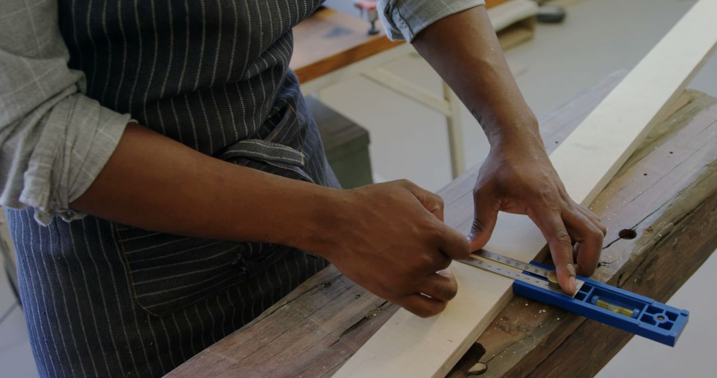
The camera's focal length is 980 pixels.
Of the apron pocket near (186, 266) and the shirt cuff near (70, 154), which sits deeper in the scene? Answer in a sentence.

Of the apron pocket near (186, 266) and the shirt cuff near (70, 154), the more distant from the viewpoint is the apron pocket.

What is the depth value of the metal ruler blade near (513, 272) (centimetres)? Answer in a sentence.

The metal ruler blade near (513, 272) has a depth from the camera of 105.6 centimeters.

